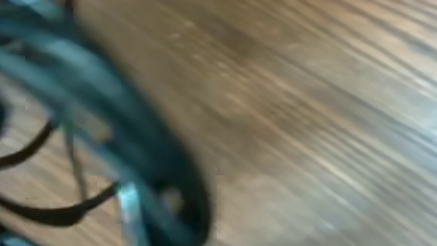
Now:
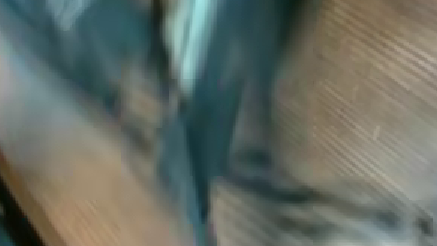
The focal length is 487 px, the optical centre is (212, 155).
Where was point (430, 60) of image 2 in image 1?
[301, 118]
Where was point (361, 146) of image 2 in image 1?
[246, 195]
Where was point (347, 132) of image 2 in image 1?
[234, 183]
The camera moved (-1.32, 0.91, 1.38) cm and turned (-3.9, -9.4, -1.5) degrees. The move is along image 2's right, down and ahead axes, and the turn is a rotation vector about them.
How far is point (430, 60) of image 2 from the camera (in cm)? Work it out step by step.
Same point in image 1: (301, 118)
Lens distortion: small
With the camera's turn undone = (301, 118) rotated by (3.9, 9.4, 1.5) degrees = (389, 85)
Parallax in x = 389 - 430 = -41 px
Pixels from centre = 389 - 212 = 177 px
Depth = (focal length · move right - pixels from centre · move ahead) / parallax = (487 · (-1.32) - 177 · 1.38) / (-41) = (-642.84 - 244.26) / (-41) = -887.1 / (-41) = 21.6 cm
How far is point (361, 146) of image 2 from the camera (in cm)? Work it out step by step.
Same point in image 1: (246, 195)
Lens distortion: small
With the camera's turn undone = (246, 195) rotated by (3.9, 9.4, 1.5) degrees = (327, 164)
Parallax in x = 327 - 361 = -34 px
Pixels from centre = 327 - 212 = 115 px
Depth = (focal length · move right - pixels from centre · move ahead) / parallax = (487 · (-1.32) - 115 · 1.38) / (-34) = (-642.84 - 158.7) / (-34) = -801.54 / (-34) = 23.6 cm
